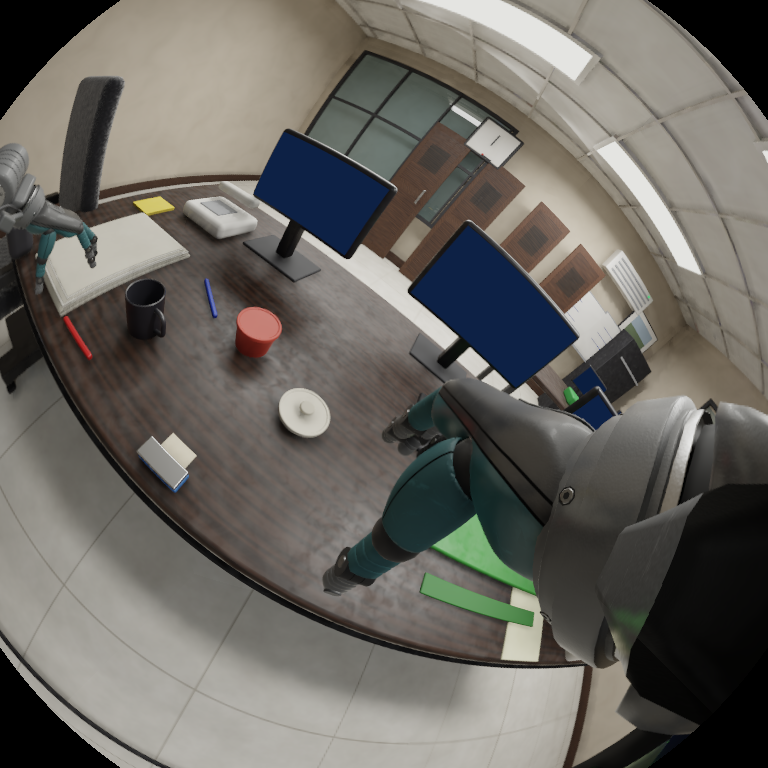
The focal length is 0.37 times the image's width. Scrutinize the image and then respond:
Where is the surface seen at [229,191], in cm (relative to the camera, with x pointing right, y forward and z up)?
(-57.1, 75.5, 71.1)

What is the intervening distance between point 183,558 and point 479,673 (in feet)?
5.504

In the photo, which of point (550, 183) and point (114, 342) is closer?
point (114, 342)

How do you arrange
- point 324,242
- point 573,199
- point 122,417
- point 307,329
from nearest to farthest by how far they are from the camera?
point 122,417
point 307,329
point 324,242
point 573,199

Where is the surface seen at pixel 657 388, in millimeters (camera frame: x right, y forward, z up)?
(3965, 2692, -65)

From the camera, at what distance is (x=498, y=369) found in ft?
3.104

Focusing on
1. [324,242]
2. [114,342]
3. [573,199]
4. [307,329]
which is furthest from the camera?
[573,199]

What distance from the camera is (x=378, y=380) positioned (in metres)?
0.787

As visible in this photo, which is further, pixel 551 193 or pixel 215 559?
pixel 551 193

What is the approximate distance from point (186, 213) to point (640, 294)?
4.599m

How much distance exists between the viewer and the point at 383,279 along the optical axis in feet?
10.352

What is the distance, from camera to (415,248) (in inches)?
140.87

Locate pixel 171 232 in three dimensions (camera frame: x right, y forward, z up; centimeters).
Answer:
(-68.7, 62.9, 48.9)

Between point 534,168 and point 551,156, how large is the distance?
1.046 ft

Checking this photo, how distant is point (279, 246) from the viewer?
32.97 inches

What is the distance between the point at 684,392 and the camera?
7.180ft

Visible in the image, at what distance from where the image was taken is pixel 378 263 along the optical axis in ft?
11.155

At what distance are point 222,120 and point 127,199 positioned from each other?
107.64 inches

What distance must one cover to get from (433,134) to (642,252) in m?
3.213

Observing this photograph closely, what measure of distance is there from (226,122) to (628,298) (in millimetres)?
5511

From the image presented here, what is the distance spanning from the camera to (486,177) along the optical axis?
8.407 ft

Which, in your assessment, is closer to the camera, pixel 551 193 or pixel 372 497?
pixel 372 497

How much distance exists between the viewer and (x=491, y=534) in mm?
64
